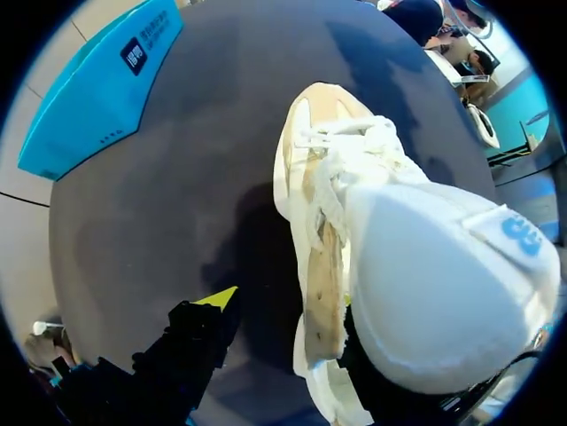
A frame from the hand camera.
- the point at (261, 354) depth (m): 0.15
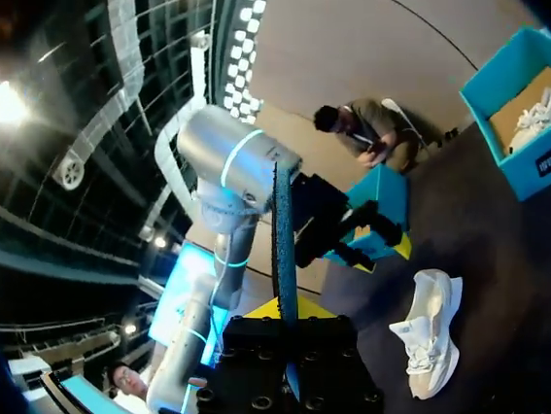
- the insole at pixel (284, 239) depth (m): 0.09
